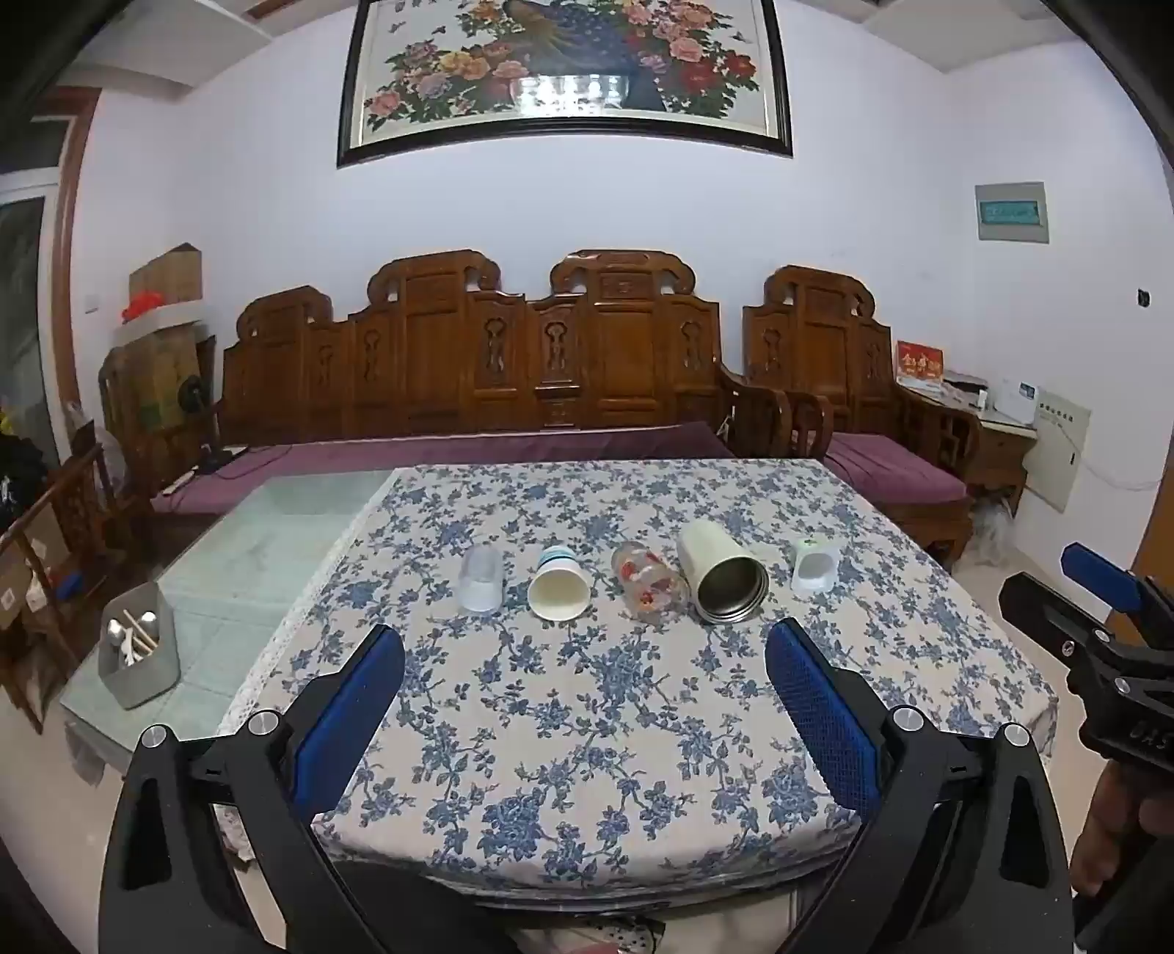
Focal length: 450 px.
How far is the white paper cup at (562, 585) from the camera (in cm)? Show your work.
True span: about 6.8 cm
Opposite edges: (534, 575), (590, 595)
Span in the image = sqrt((590 - 534)^2 + (595 - 575)^2) = 59 px
Depth = focal length * true span / span in the image = 450 * 6.8 / 59 = 51.9 cm
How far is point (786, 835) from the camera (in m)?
0.262
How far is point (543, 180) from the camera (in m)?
1.353
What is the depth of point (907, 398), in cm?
145.6
